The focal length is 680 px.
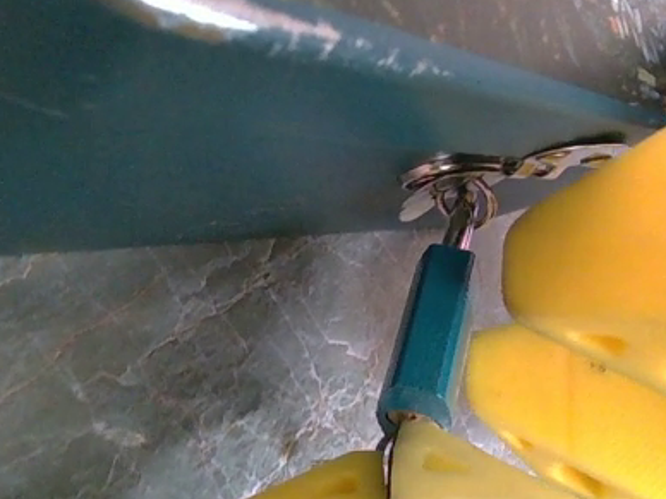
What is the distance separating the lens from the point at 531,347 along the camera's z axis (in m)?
0.13

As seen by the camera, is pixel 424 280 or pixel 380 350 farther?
pixel 380 350

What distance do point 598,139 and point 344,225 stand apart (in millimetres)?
56

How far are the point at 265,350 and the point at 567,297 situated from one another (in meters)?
0.07

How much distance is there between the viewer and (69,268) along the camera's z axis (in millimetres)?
106

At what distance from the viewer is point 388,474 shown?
0.08m

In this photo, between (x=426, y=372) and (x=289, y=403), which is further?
(x=289, y=403)

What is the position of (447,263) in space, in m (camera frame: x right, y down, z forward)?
(0.018, 0.002, 0.103)

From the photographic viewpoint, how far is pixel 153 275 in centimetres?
11.6

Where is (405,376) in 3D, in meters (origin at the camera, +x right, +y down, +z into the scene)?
(0.010, 0.017, 0.094)

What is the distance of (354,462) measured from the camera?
8.5 cm

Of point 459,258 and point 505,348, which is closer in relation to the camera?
point 459,258

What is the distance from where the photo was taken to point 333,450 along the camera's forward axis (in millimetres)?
137

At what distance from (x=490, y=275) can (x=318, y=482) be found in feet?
0.41

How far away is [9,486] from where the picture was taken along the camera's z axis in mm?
94

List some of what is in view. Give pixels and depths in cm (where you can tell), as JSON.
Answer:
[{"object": "padlock", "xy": [426, 330], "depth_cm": 9.8}, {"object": "grey counter", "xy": [62, 390], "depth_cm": 10.2}, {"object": "tin", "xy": [182, 64]}, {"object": "metal hasp", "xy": [460, 172], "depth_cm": 9.9}]

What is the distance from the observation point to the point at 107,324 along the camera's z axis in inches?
4.27
